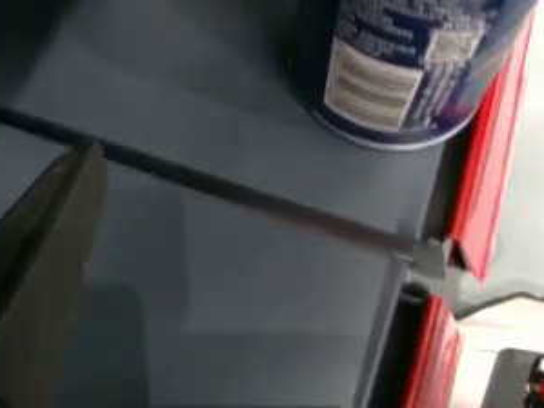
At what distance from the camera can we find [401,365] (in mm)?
174

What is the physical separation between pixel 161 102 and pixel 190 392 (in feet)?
0.31

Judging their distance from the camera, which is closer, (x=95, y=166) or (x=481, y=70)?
(x=95, y=166)

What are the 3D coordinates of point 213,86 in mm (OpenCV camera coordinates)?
(-20, -40, 203)

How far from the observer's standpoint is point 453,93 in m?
0.17

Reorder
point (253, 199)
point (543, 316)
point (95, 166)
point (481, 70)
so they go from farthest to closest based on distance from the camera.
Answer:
point (543, 316) → point (253, 199) → point (481, 70) → point (95, 166)

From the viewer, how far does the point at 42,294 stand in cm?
9.5

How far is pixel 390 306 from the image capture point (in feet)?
0.58

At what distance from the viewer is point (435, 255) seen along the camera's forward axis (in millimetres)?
182

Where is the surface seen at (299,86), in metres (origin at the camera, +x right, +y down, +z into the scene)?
(0.009, -0.039, 0.198)

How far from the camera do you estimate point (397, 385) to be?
0.17 metres

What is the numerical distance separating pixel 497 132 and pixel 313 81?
0.07 metres

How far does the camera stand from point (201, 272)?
7.12 inches

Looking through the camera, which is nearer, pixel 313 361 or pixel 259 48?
pixel 313 361

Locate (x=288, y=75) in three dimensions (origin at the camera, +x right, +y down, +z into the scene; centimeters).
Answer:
(0.6, -4.4, 20.5)

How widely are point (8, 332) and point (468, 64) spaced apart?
0.407ft

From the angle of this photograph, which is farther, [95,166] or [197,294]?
[197,294]

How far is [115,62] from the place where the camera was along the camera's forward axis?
0.680 feet

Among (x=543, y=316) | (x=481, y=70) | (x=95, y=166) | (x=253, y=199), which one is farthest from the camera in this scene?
(x=543, y=316)

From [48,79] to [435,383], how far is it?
16.1 cm

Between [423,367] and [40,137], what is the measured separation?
5.50 inches

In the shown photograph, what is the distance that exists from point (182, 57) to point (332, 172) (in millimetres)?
66

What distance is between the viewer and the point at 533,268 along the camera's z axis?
104.6 centimetres
